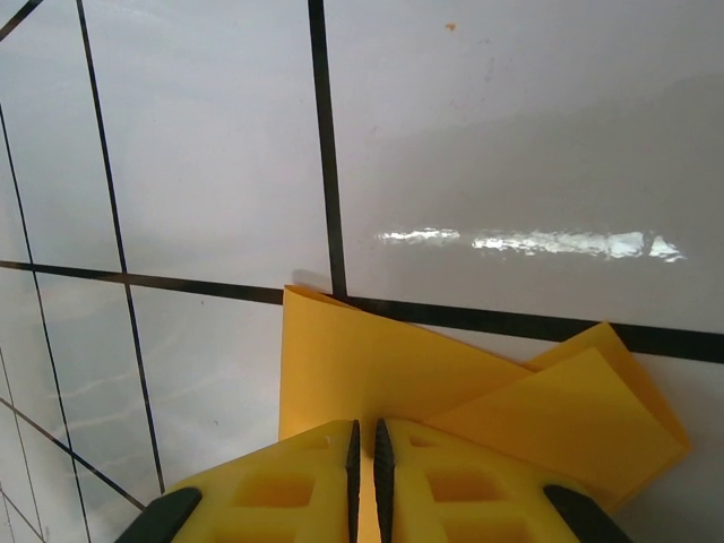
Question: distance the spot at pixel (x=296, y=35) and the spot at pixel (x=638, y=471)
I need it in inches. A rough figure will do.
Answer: 4 in

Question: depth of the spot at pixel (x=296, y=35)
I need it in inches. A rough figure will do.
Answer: 3 in

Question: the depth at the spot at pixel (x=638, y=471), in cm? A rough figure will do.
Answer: 6 cm

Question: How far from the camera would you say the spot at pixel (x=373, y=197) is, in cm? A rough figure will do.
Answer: 8 cm

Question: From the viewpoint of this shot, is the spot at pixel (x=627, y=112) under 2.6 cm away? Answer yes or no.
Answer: No

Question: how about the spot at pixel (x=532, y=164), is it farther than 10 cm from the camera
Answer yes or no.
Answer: No

